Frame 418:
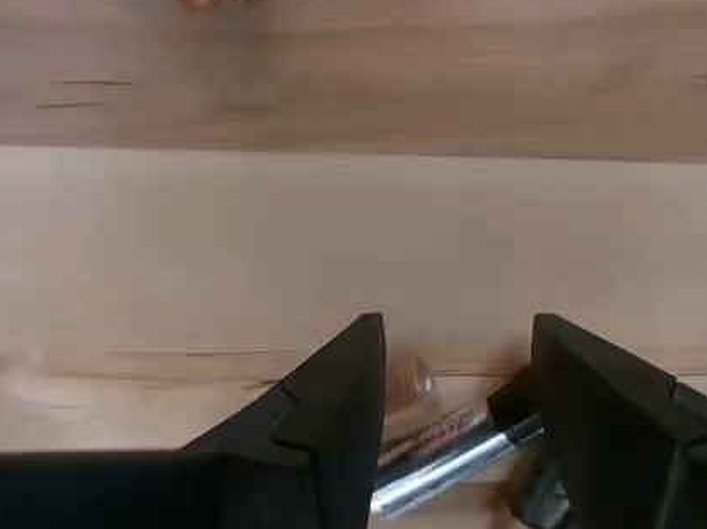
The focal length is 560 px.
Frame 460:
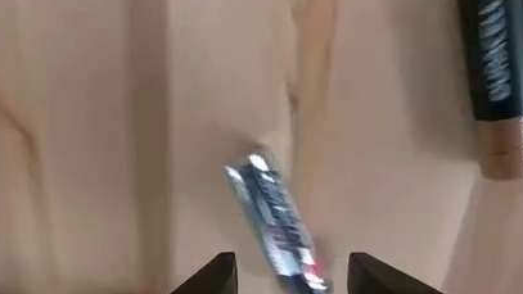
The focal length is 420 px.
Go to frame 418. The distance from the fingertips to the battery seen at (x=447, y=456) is 3 centimeters.
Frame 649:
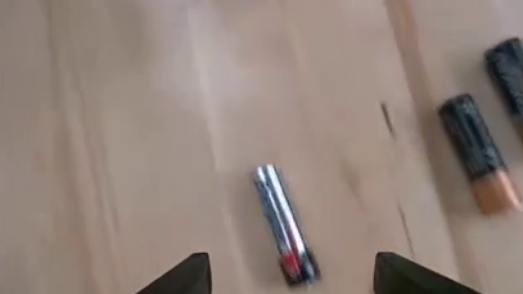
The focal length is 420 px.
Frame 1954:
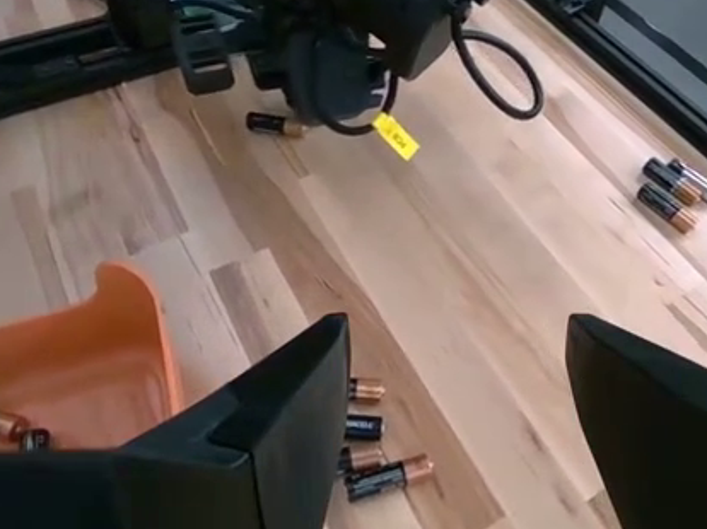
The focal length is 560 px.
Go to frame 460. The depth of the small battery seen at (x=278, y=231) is 12 centimeters.
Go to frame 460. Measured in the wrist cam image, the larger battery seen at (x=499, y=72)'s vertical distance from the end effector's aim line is 5 centimeters up.
